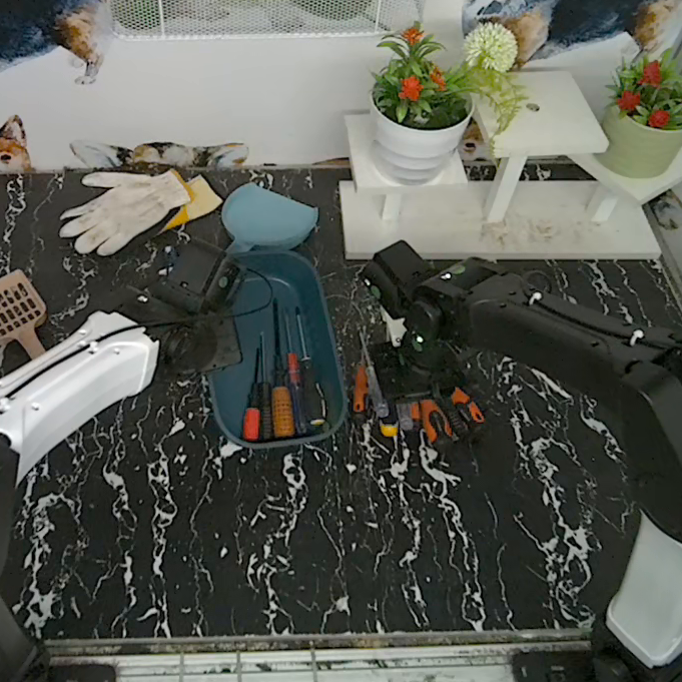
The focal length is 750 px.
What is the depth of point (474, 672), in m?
0.780
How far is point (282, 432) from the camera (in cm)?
91.7
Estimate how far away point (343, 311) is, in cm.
106.1
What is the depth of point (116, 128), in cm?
123.2
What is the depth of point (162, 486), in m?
0.902
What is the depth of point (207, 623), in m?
0.807
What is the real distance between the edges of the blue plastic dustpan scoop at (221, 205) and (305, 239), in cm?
14.4
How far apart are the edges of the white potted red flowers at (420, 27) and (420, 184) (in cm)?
20.3
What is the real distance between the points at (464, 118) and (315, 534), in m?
0.528
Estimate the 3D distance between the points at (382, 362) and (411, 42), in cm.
37.9
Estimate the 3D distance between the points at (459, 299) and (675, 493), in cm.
22.7
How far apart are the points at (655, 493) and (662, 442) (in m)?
0.052
